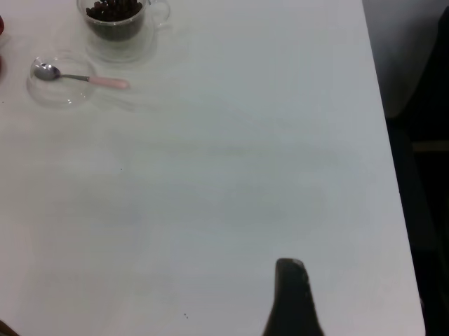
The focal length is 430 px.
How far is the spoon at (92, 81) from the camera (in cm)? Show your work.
Real size ≈ 12.0 cm
Opposite edges: (35, 70), (126, 88)
Size in pixels = √((126 - 35)² + (88 - 70)²) = 93 px
Distance from the camera = focal length · real size / size in pixels = 430 · 12.0 / 93 = 55.5 cm
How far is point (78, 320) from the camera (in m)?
0.42
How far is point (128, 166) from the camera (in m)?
0.51
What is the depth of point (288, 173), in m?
0.51
